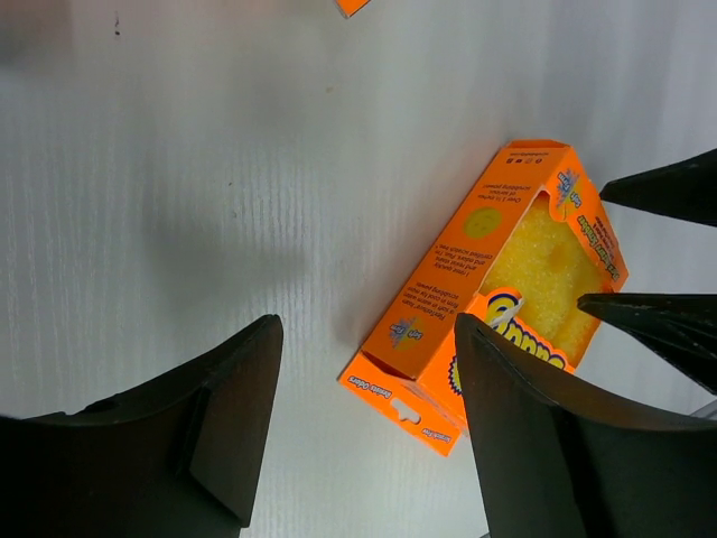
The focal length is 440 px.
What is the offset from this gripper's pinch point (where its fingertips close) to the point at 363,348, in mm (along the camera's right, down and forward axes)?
(-1, 17, 51)

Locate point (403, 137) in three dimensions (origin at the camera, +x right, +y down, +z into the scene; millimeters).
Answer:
(18, -60, 198)

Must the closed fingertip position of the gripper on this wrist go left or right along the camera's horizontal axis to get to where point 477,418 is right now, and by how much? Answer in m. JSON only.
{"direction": "right", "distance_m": 0.030}

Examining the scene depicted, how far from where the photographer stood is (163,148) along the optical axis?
14.4cm

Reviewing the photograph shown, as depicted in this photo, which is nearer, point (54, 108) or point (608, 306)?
point (54, 108)

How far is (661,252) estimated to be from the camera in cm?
36.9

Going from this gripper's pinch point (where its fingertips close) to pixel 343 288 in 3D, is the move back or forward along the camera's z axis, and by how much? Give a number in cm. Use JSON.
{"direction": "forward", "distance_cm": 4.5}

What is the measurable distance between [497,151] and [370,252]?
0.311 ft

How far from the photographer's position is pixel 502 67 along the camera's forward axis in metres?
0.223

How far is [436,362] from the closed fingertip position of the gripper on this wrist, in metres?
0.041

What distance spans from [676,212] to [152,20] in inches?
10.55

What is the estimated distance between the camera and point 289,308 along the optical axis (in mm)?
181

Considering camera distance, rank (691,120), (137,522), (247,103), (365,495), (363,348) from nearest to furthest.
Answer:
(137,522), (247,103), (363,348), (365,495), (691,120)

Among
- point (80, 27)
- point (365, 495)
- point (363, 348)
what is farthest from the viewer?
point (365, 495)

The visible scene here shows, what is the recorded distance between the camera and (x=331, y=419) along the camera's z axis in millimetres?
204

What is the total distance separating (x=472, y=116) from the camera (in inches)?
8.58

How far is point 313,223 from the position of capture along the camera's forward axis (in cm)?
18.0

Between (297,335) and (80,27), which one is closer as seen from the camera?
(80,27)

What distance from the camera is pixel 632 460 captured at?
0.163 feet

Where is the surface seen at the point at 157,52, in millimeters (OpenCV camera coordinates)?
(-66, -69, 138)

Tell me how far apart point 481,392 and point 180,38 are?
143 millimetres

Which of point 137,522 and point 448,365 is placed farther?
point 448,365

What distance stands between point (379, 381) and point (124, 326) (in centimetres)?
11.5

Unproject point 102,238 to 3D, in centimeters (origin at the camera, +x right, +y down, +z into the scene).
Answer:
(-8.4, -1.0, 13.9)

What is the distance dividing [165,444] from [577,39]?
29.2 cm

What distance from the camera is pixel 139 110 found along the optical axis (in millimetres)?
138

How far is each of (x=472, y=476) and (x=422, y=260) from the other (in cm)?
15.4
